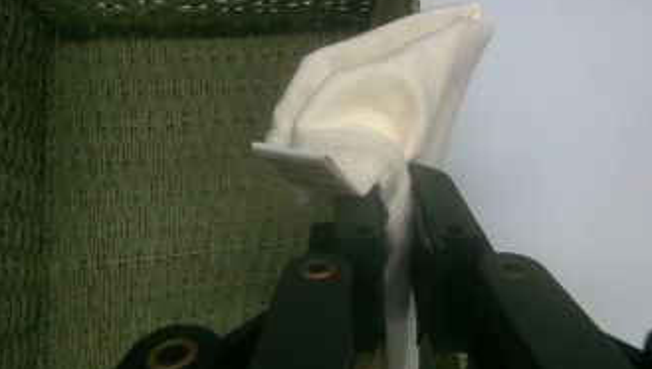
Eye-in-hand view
Input: If I'm looking through this camera, how far away is point x=163, y=298? I need it in cm. Tell me briefly.
Output: Approximately 31.6 centimeters.
Input: How far does the camera sit from the cream cloth located at x=395, y=94? I need it in cm. Tell me briefly.
Output: Estimated at 12.0 centimeters.
Input: Point x=163, y=322 and point x=637, y=98: which one is nearer to the camera? Answer in a sentence.
Output: Point x=163, y=322 is closest.
Input: Out of point x=401, y=40 and point x=100, y=354, which is closer in? Answer in a sentence.
Output: That's point x=401, y=40.
